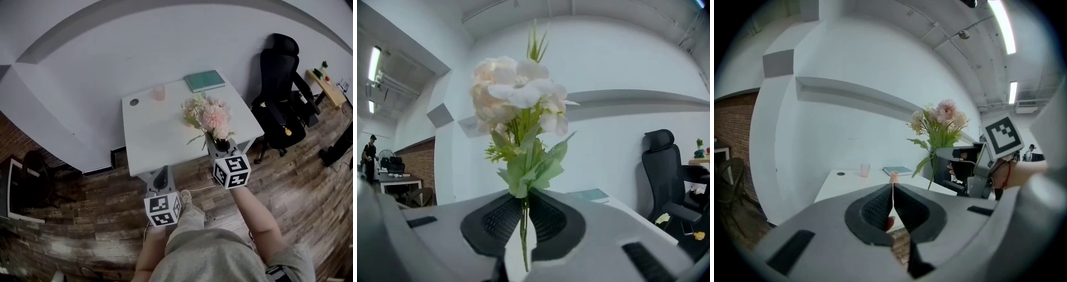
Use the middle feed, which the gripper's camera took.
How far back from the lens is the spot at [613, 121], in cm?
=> It's roughly 69.6cm from the lens.
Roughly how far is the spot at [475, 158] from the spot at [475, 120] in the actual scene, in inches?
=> Close to 15.3in.
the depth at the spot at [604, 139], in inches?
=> Roughly 27.2in from the viewpoint.
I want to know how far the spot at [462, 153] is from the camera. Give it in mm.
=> Depth: 845mm.
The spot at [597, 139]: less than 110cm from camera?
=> yes
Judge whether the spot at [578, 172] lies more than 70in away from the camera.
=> no
